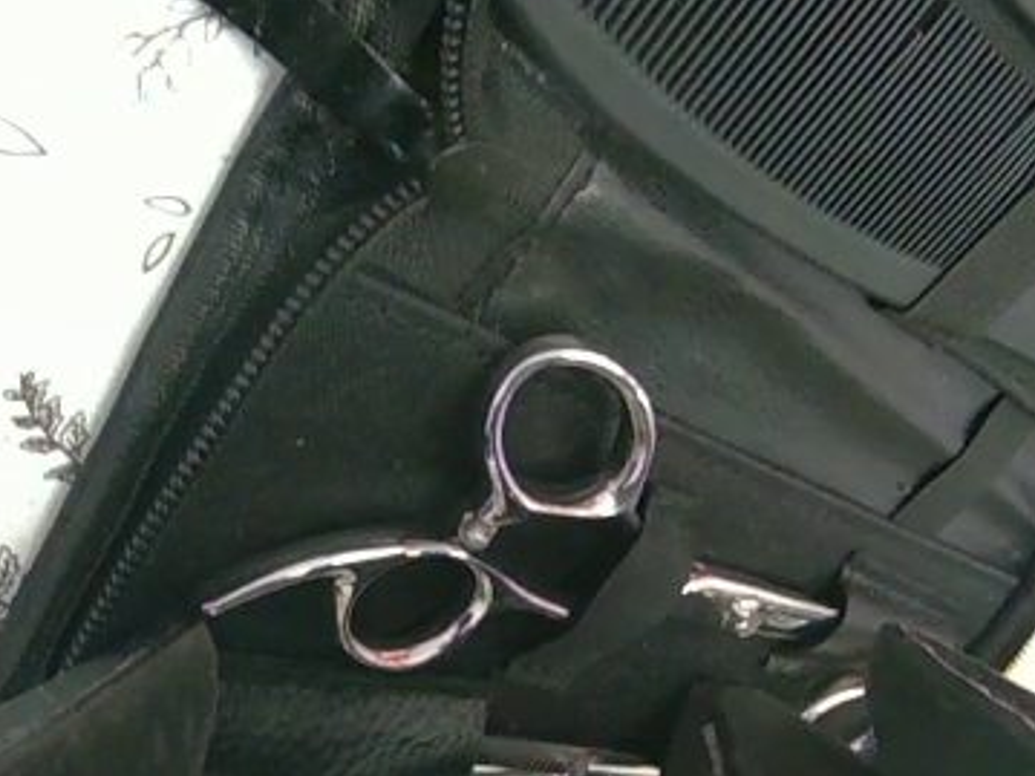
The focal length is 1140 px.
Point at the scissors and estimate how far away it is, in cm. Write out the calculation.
Location: (353, 561)
Opposite edges: (342, 646), (651, 399)
Apparent span = √((651 − 342)² + (646 − 399)²) = 396 px
Actual span ≈ 5.5 cm
Depth = focal length × actual span / apparent span = 1140 × 5.5 / 396 = 15.8 cm
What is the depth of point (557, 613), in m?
0.17
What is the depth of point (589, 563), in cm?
17.6
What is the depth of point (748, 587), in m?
0.20
